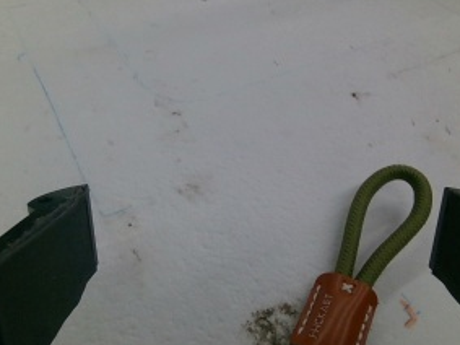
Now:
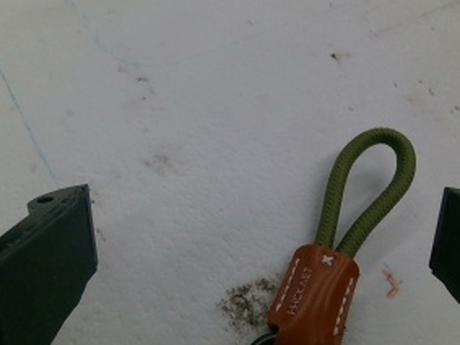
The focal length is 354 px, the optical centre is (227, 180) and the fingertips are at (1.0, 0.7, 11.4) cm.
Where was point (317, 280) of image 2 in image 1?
[338, 306]
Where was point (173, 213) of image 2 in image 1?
[203, 239]
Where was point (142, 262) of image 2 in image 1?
[174, 283]
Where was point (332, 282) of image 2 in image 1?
[352, 308]
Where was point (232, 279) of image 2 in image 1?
[257, 302]
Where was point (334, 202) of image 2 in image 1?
[353, 233]
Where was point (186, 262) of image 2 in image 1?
[214, 285]
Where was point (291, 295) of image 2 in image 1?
[313, 319]
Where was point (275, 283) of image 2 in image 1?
[297, 308]
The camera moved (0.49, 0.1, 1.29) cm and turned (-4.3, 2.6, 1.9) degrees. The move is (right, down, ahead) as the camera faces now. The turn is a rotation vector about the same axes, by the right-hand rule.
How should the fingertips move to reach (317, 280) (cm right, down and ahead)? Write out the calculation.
Match in image 1: (338, 306)
Lens distortion: small
Without the rotation = (338, 306) rotated by (4.3, -2.6, -1.9) degrees = (322, 272)
Disparity in y = 272 - 280 = -8 px, too small to triangulate
Depth ~ 12.1 cm
Right of the camera = (x - centre x) * depth / focal length = (317 - 227) * 12.1 / 354 = 3.1 cm
Down from the camera = (y - centre y) * depth / focal length = (280 - 180) * 12.1 / 354 = 3.4 cm
From the fingertips = (right, down, depth) - fingertips = (3.1, 3.4, 12.1) - (1.0, 0.7, 11.4) = (2.1, 2.7, 0.7) cm
Is that point where the fingertips would close? no
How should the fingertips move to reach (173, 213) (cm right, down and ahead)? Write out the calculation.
Match in image 1: (203, 239)
Lens distortion: small
Without the rotation = (203, 239) rotated by (4.3, -2.6, -1.9) degrees = (189, 213)
Disparity in x = 189 - 173 = 16 px
Pixels from centre = 189 - 227 = -38 px
Depth = (focal length * move right - pixels from centre * move ahead) / disparity = (354 * 0.49 - (-38) * 1.29) / 16 = (173.46 - (-49.02)) / 16 = 222.48 / 16 = 13.9 cm
Right of the camera = (x - centre x) * depth / focal length = (173 - 227) * 13.9 / 354 = -2.1 cm
Down from the camera = (y - centre y) * depth / focal length = (213 - 180) * 13.9 / 354 = 1.3 cm
From the fingertips = (right, down, depth) - fingertips = (-2.1, 1.3, 13.9) - (1.0, 0.7, 11.4) = (-3.1, 0.6, 2.5) cm
Is that point where the fingertips would close? no
